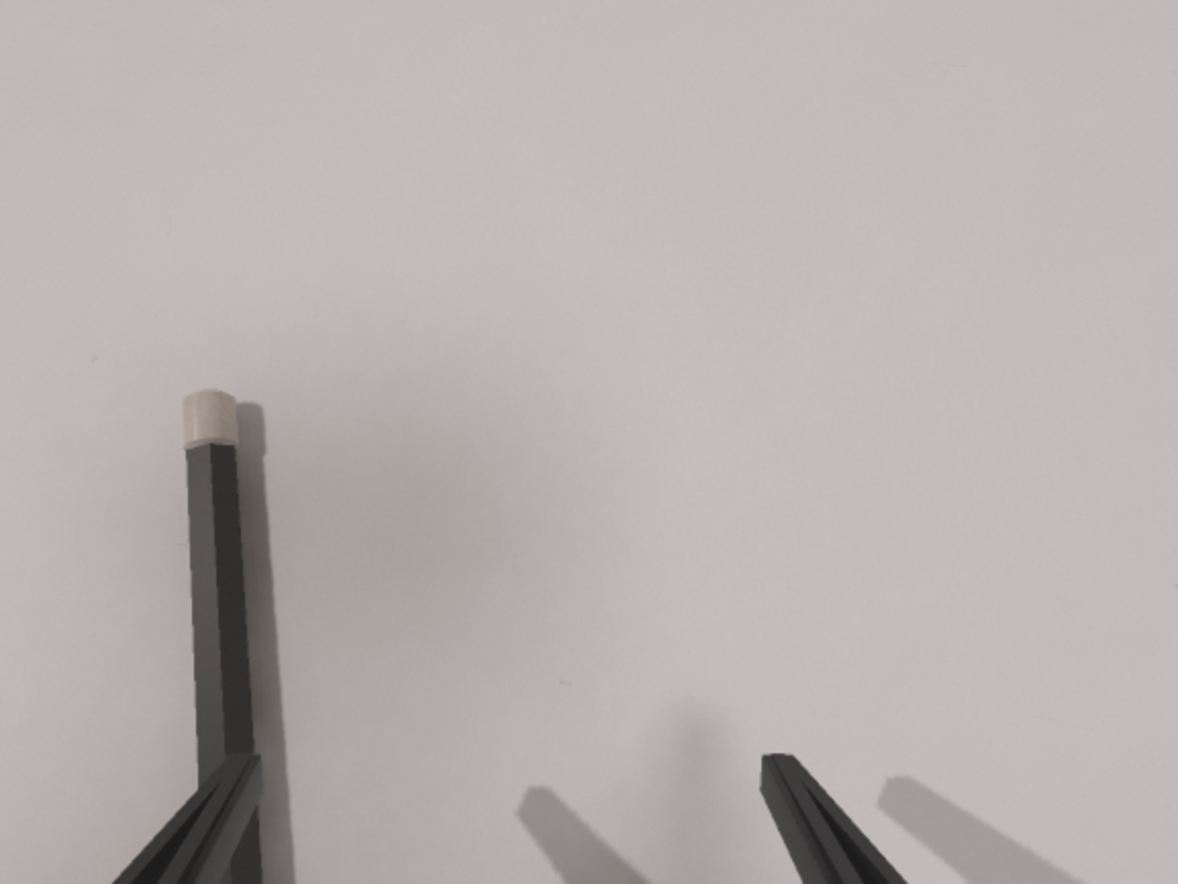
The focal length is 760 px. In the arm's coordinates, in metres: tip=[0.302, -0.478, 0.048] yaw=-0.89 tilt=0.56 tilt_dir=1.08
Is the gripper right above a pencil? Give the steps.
Pencil: pixel (219, 603)
Spot straight below the gripper: (559, 745)
Error right in the picture ≈ -0.055 m
Error up in the picture ≈ 0.020 m
Picture right, in the arm's axes = (cos(yaw), sin(yaw)) = (cos(-0.89), sin(-0.89)) = (0.629, -0.777)
Picture up, in the arm's axes = (-sin(yaw), cos(yaw)) = (0.777, 0.629)
Move = error right · picture right + error up · picture up = -0.055 · (0.629, -0.777) + 0.020 · (0.777, 0.629) = (-0.019, 0.055) m
Goal = tip + move = (0.302, -0.478) + (-0.019, 0.055) = (0.283, -0.423) m
Distance to move = √((-0.019)² + 0.055²) = 0.058 m
Lined up (within 0.02 m)? 0.058 ≥ 0.02, so no
